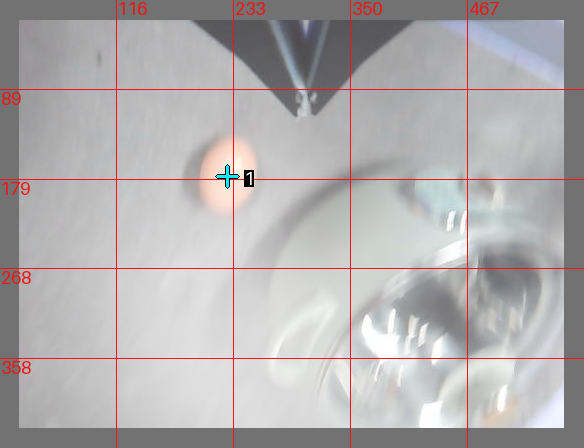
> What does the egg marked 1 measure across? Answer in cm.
about 4.5 centimeters
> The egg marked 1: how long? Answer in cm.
about 6.3 centimeters
